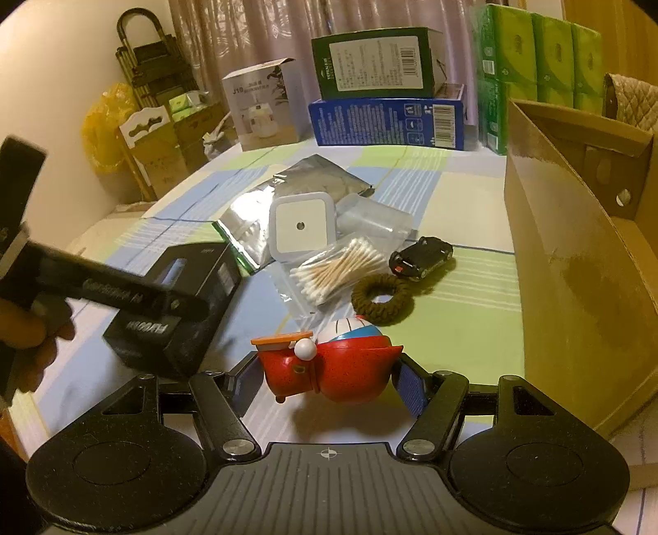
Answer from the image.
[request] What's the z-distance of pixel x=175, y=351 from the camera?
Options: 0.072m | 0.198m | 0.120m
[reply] 0.198m
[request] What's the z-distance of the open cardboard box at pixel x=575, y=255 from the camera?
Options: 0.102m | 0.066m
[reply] 0.102m
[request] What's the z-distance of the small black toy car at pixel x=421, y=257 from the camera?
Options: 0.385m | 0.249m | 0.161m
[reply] 0.249m
